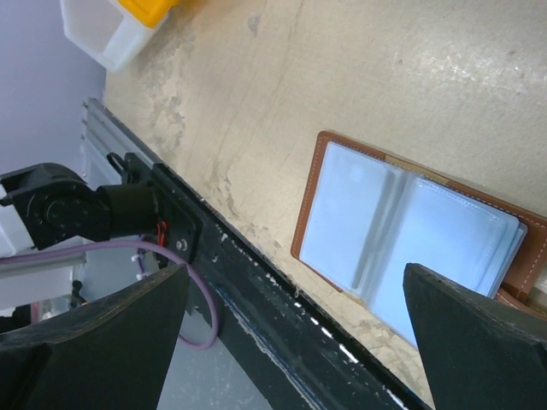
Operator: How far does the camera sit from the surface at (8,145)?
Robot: From the look of it, the surface at (8,145) is 610 mm from the camera.
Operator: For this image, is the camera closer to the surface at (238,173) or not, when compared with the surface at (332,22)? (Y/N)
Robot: N
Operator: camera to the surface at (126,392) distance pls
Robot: The surface at (126,392) is at a depth of 97 mm.
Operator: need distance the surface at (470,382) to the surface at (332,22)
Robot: The surface at (470,382) and the surface at (332,22) are 237 mm apart.
